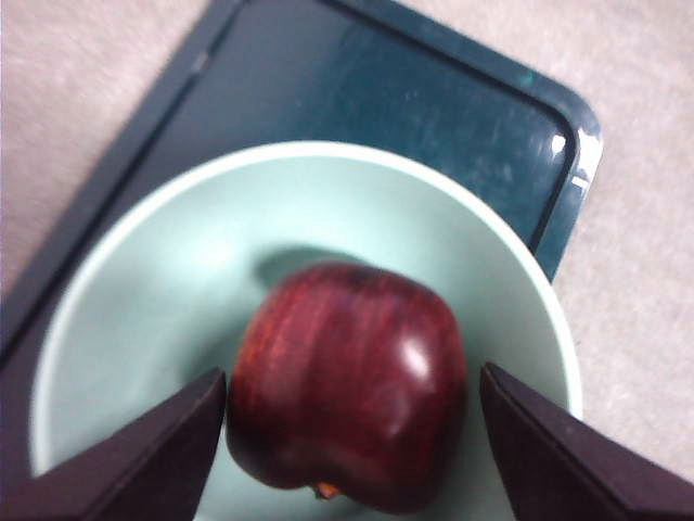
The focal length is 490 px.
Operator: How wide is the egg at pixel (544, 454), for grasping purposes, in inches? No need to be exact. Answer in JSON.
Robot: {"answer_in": null}
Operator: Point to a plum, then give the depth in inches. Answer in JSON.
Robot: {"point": [349, 385], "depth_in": 4}
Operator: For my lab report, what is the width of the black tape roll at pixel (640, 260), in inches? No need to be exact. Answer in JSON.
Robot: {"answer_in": null}
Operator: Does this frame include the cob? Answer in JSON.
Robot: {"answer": false}
